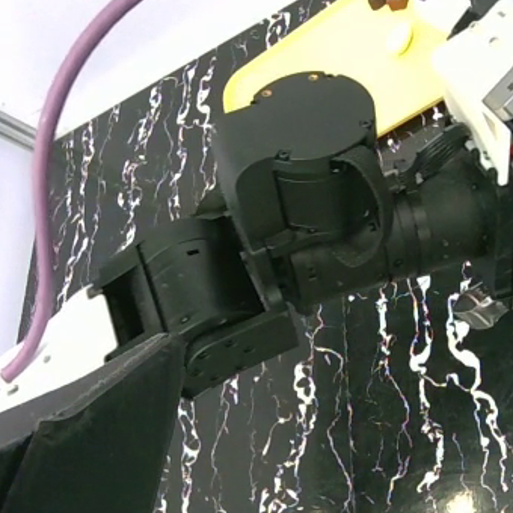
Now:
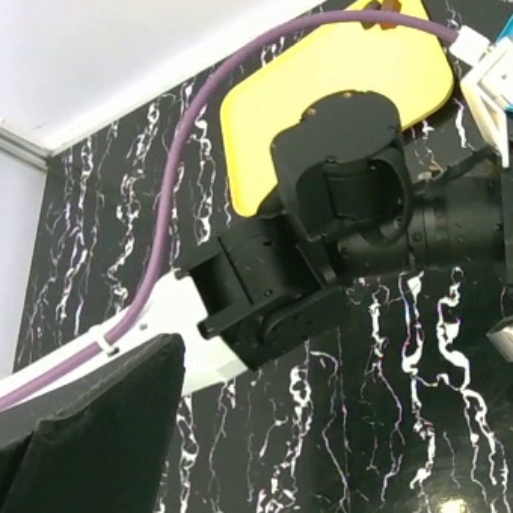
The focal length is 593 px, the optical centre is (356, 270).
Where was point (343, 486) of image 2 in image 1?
[348, 488]
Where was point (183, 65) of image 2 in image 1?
[187, 49]
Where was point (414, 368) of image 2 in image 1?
[422, 367]
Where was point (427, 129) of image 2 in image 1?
[438, 115]
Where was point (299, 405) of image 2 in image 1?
[303, 402]
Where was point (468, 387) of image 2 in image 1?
[479, 388]
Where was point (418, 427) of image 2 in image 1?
[426, 429]
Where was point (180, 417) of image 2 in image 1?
[182, 412]
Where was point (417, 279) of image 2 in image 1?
[425, 276]
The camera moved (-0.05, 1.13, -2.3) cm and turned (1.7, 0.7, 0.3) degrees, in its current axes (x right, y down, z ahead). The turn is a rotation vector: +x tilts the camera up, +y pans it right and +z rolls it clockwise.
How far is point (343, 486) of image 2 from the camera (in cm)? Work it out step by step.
Same point in image 1: (348, 488)
Lens distortion: small
Corrected for the turn = (348, 488) rotated by (-1.7, -0.7, -0.3) degrees = (342, 508)
Disparity in y = 508 - 486 = 22 px
Pixels from centre = 508 - 270 = 238 px
Depth = (focal length · move down - pixels from centre · move ahead) / disparity = (593 · 1.13 - 238 · (-2.3)) / 22 = (670.09 - (-547.4)) / 22 = 1217.49 / 22 = 55.3 cm
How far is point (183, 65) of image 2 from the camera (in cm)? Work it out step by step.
Same point in image 1: (187, 49)
Lens distortion: small
Corrected for the turn = (187, 49) rotated by (-1.7, -0.7, -0.3) degrees = (180, 69)
Disparity in y = 69 - 65 = 4 px, too small to triangulate
Depth by eye ≈ 91.0 cm
